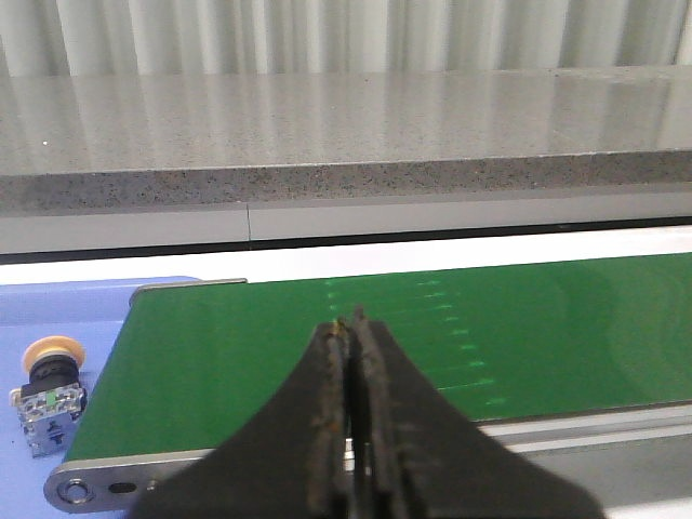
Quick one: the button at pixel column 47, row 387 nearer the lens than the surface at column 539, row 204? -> Yes.
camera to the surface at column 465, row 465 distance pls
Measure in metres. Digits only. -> 0.064
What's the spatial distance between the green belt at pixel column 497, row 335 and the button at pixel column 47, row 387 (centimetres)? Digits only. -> 28.5
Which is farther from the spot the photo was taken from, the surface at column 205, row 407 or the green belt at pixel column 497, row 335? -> green belt at pixel column 497, row 335
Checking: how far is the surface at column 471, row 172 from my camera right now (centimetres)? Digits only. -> 56.7
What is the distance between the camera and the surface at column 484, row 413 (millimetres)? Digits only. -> 265
